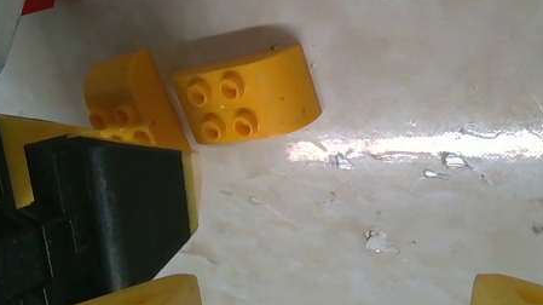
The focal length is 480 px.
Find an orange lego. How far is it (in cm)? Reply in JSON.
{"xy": [261, 95], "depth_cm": 18.6}
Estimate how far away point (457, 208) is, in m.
0.199
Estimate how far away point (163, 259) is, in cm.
17.8
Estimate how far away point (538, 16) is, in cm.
15.7
